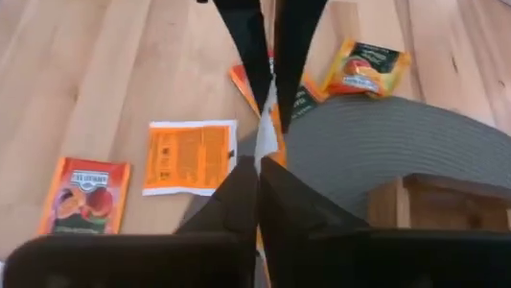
- the orange tea bag at column 368, row 66 width: 6 centimeters
- lens-to-orange tea bag at column 368, row 66 distance: 30 centimeters
